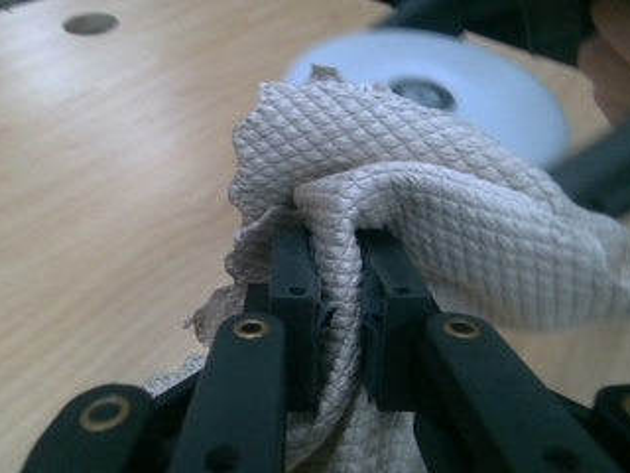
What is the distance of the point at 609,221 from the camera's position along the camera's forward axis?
0.08m

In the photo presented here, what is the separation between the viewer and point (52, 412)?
0.554 ft

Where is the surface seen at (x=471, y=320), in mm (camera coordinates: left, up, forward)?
(-27, -14, 75)

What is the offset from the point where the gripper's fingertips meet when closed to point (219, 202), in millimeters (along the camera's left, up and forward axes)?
(60, 28, 143)

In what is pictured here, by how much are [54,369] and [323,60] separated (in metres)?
0.17

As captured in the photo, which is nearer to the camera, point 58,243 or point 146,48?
point 58,243

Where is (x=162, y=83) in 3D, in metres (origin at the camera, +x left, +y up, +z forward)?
(0.123, 0.123, 0.335)

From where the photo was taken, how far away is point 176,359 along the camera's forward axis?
19.0 centimetres

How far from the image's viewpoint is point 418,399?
7.9 cm

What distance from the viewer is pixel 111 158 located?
0.894ft

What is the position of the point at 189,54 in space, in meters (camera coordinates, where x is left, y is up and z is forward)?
(0.111, 0.161, 0.370)

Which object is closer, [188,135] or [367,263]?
[367,263]

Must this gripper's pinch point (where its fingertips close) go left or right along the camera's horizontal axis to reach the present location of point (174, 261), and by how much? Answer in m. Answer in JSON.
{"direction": "left", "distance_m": 0.078}

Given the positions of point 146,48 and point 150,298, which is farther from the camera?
point 146,48

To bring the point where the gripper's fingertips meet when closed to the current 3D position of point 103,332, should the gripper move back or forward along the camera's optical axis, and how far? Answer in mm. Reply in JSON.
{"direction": "forward", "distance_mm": 80}

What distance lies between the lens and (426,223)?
0.09 meters

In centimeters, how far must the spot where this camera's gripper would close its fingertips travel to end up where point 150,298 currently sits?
12.9

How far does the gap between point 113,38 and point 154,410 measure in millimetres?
413

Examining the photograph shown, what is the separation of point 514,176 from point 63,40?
1.383 feet

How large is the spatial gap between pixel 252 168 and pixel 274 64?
0.29 meters

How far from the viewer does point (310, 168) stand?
3.98 inches

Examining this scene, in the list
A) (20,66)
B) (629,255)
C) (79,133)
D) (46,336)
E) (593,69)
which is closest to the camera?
(629,255)

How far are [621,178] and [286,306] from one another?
8.1cm

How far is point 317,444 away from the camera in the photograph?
0.09 metres

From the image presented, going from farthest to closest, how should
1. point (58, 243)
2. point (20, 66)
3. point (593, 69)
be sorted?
point (20, 66) → point (58, 243) → point (593, 69)

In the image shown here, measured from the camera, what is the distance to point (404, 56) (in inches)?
5.17
